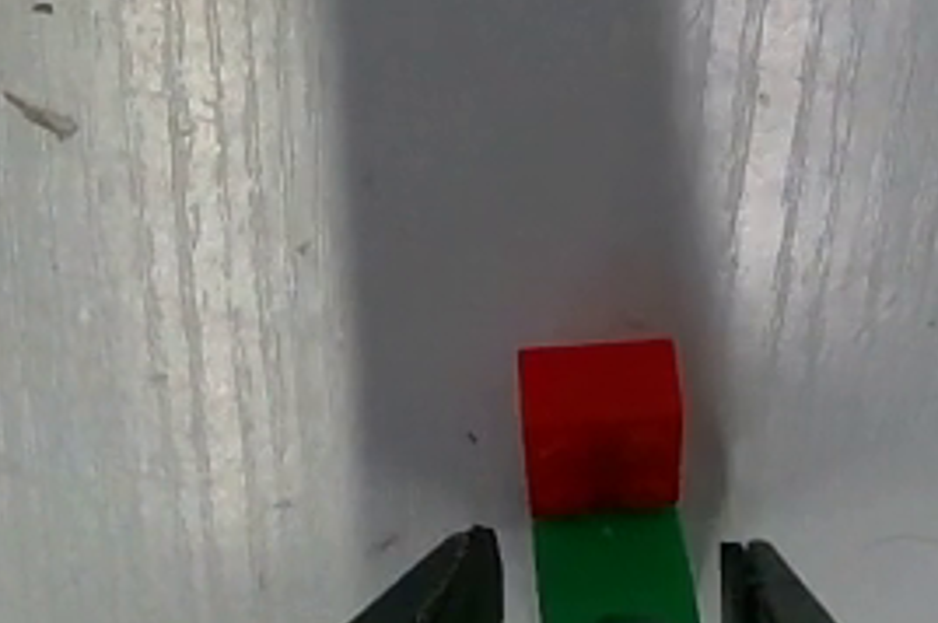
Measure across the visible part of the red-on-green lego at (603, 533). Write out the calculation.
True size ≈ 1.5 cm
Opposite edges: (536, 540), (679, 527)
Apparent size = √((679 − 536)² + (540 − 527)²) = 144 px
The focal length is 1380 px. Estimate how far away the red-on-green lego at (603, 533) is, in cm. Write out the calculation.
Distance = focal length × true size ÷ apparent size = 1380 × 1.5 ÷ 144 = 14.4 cm
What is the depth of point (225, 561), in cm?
15.6
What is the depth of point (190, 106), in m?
0.13
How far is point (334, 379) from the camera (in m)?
0.15
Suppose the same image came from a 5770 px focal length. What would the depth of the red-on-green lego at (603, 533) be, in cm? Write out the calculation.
Distance = focal length × true size ÷ apparent size = 5770 × 1.5 ÷ 144 = 60.1 cm
